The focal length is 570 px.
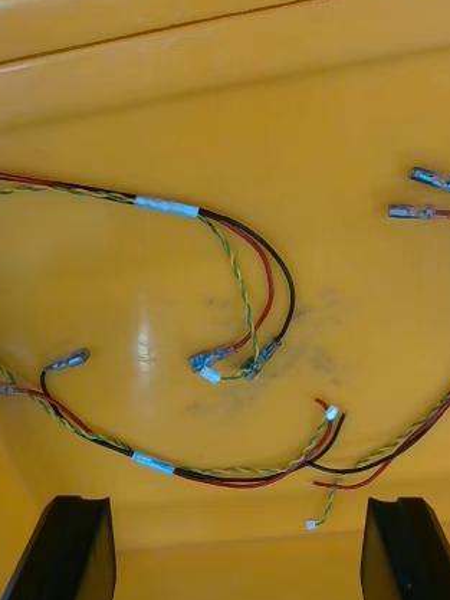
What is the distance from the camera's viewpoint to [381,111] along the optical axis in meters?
0.19

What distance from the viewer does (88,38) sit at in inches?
4.80

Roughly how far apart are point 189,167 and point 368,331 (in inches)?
4.14

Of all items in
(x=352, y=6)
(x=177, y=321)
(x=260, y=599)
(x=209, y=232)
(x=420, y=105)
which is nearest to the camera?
(x=352, y=6)

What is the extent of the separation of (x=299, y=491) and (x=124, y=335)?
131 millimetres

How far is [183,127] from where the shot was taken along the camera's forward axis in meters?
0.20

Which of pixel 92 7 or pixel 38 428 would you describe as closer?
pixel 92 7

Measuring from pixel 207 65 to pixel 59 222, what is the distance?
0.385ft

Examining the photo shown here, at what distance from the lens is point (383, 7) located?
0.374ft

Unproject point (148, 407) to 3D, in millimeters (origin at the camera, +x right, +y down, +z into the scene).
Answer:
(-36, 51, 278)

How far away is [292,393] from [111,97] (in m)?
0.17

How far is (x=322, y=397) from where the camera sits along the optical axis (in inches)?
10.56

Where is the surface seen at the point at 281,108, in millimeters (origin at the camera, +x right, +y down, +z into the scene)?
(19, -66, 191)

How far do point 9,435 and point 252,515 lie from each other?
0.14 metres

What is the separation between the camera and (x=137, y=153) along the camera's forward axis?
203 mm

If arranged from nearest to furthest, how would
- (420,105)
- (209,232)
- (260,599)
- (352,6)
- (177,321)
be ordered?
(352,6) → (420,105) → (209,232) → (177,321) → (260,599)

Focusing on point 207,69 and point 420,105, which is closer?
point 207,69

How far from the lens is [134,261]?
230 millimetres

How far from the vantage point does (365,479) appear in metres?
0.30

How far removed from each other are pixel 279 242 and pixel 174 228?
41mm

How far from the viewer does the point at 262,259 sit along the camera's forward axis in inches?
8.91

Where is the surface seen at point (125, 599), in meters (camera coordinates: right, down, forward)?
(-0.054, 0.162, 0.327)

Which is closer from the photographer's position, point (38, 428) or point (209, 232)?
point (209, 232)
